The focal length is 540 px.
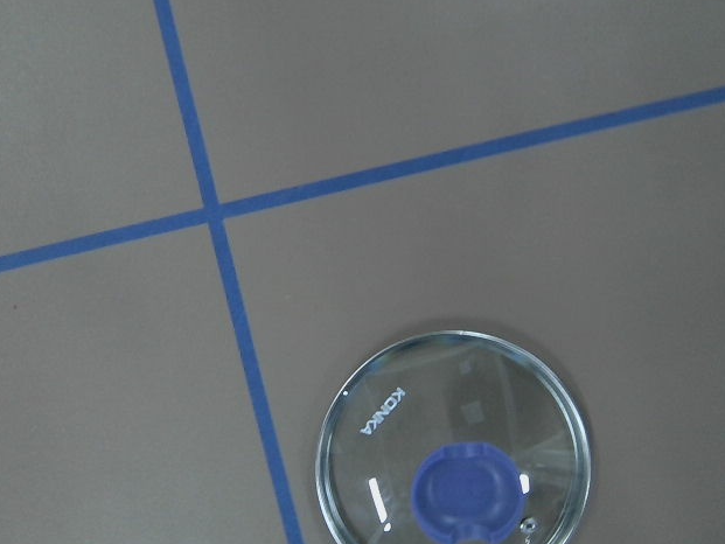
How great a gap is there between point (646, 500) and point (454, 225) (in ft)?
0.711

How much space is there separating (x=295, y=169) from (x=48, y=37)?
183mm

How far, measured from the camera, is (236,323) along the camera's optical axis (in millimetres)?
351

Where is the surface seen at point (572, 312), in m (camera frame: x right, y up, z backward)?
(0.136, -0.026, -0.349)

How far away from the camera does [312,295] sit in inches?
13.83

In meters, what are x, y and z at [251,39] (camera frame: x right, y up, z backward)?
(-0.072, 0.151, -0.352)

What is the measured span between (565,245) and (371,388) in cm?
15.5

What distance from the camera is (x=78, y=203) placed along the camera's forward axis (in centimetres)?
35.3

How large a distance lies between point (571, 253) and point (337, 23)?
212mm

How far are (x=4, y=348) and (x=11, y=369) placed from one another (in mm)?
14

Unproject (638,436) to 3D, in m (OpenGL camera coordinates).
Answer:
(0.178, -0.106, -0.348)

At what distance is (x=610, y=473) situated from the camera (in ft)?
1.143

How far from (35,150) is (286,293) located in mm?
188

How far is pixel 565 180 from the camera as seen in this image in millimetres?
350

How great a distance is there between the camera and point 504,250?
350 mm

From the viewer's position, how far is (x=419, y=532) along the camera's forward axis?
34.9 centimetres

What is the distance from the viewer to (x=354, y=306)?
35.1cm

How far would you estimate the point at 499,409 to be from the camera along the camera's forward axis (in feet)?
1.143
